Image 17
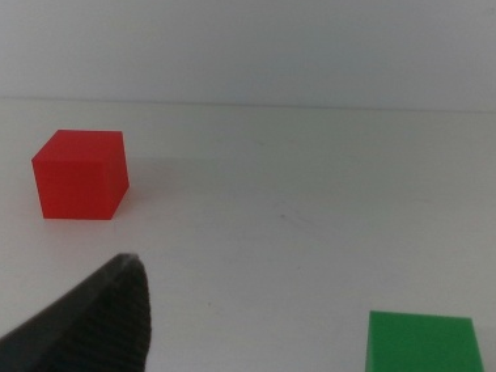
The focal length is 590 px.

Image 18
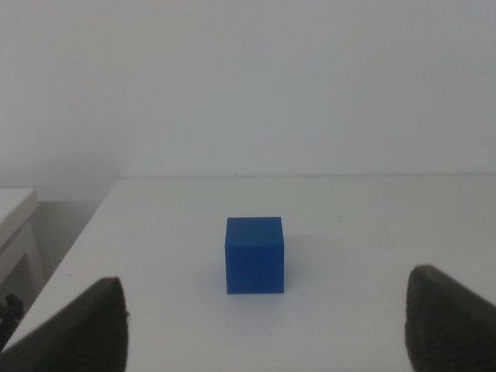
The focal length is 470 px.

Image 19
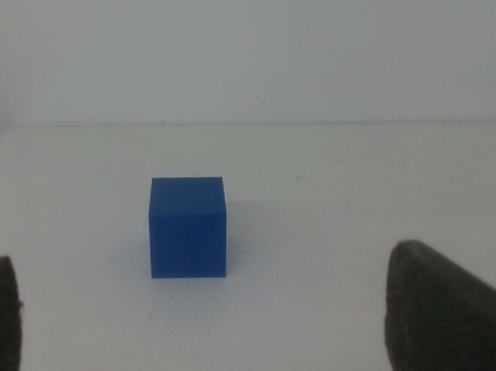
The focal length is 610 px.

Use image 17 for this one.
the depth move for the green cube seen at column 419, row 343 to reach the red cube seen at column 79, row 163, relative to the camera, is farther
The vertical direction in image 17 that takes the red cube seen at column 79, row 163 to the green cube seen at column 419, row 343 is down.
